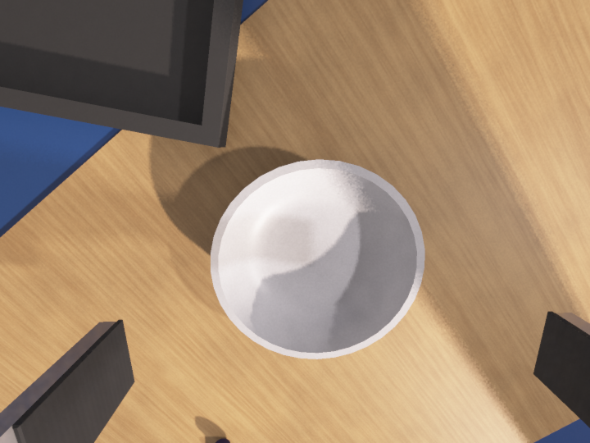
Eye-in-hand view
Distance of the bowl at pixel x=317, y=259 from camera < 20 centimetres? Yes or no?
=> yes
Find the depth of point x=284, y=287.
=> ~13.0 centimetres
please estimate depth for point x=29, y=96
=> ~9.9 centimetres
